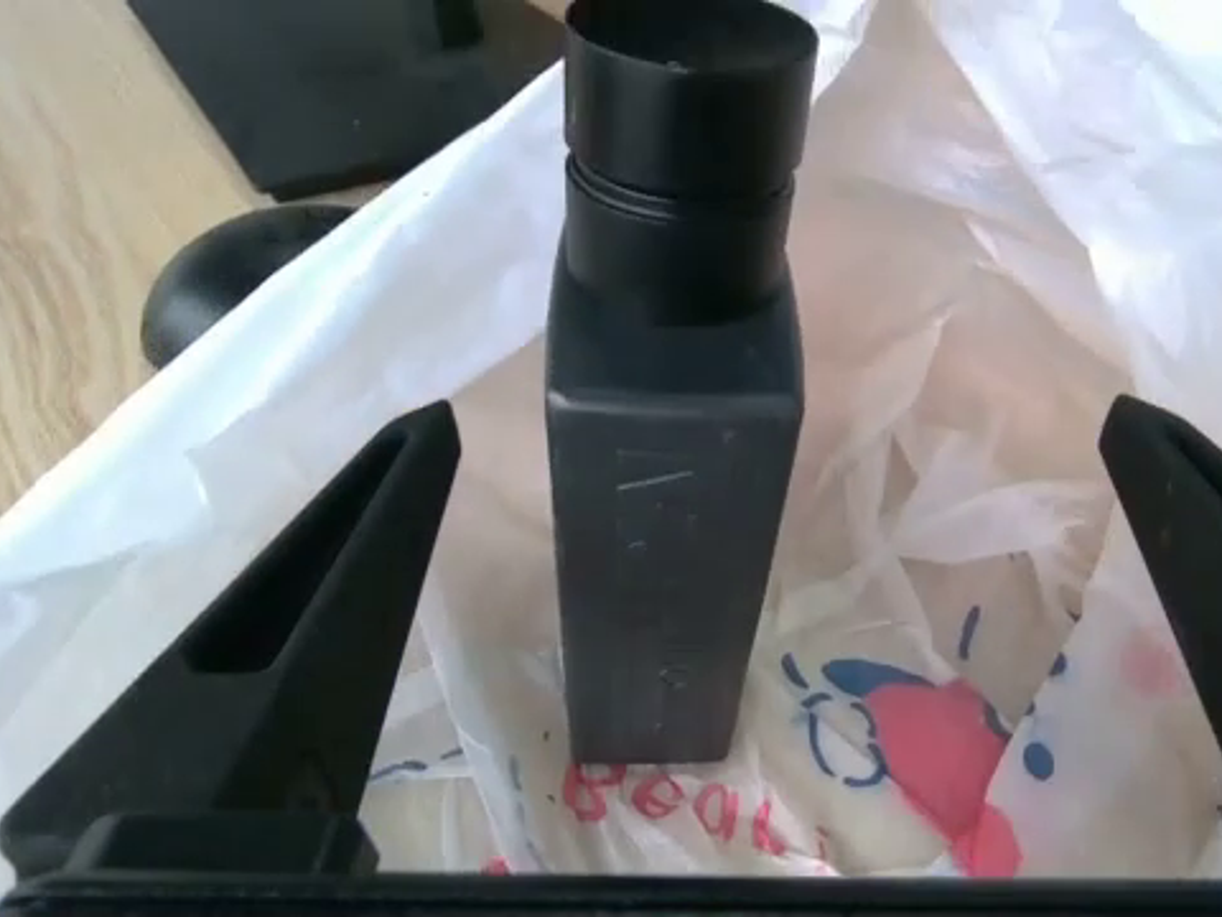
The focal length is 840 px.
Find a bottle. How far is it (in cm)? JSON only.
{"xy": [673, 334], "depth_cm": 10.6}
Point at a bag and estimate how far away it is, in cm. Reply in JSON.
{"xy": [1131, 199], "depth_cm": 15.9}
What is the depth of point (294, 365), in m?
0.148
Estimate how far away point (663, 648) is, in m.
0.137
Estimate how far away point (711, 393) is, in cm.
9.9
